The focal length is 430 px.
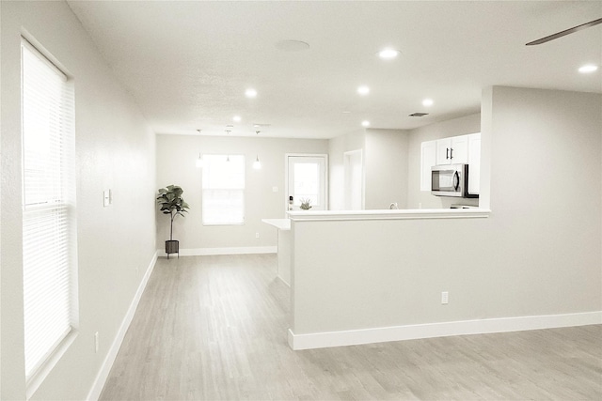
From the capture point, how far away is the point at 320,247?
153 inches

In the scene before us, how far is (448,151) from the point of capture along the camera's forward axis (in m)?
5.89

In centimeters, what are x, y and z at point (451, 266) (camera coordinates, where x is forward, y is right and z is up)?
(423, 147, -65)

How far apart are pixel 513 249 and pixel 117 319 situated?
3.84m

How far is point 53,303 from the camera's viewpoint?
2.16 metres

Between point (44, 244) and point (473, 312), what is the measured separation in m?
3.80

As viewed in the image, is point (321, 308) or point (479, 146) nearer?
point (321, 308)

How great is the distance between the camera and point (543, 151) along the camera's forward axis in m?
4.39

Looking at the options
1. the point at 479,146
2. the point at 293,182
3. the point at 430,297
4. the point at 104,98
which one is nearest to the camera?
the point at 104,98

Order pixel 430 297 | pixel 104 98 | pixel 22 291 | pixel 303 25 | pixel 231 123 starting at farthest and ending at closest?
1. pixel 231 123
2. pixel 430 297
3. pixel 104 98
4. pixel 303 25
5. pixel 22 291

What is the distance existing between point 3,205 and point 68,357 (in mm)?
1154

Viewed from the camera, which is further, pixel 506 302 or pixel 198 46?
pixel 506 302

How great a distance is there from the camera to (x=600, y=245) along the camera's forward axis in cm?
459

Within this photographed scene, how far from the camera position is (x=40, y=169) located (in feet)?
6.63

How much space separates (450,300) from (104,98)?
141 inches

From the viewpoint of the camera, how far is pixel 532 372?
11.1ft

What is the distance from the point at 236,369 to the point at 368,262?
4.90ft

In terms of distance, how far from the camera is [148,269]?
6699 mm

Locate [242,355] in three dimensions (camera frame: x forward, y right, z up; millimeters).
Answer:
(3705, -505, -1333)

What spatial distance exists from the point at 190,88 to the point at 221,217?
4953 mm

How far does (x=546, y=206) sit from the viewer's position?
14.5 ft

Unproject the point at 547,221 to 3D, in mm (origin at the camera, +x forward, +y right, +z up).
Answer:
(4434, 2537, -213)

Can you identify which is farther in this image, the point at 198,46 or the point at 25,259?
the point at 198,46
